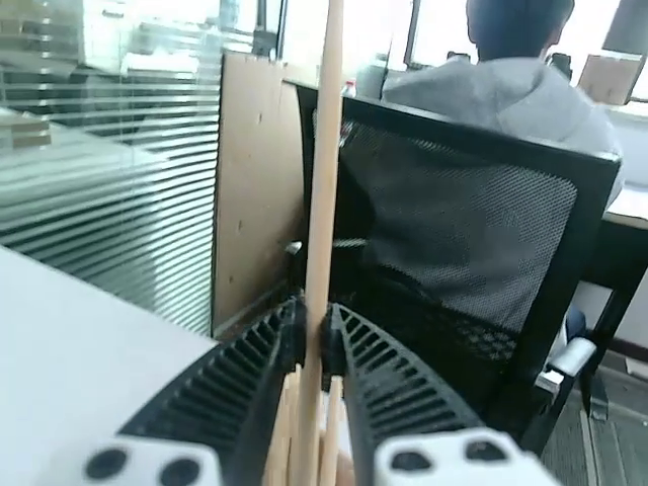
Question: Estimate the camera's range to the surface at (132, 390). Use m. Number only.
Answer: 0.373

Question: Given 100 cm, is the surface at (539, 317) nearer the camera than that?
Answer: Yes

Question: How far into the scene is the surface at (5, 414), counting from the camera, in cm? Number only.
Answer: 33.0

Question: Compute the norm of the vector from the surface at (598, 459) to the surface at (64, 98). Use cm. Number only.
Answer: 160.3

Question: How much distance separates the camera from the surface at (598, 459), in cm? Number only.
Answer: 133.4

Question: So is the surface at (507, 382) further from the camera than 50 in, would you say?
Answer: No

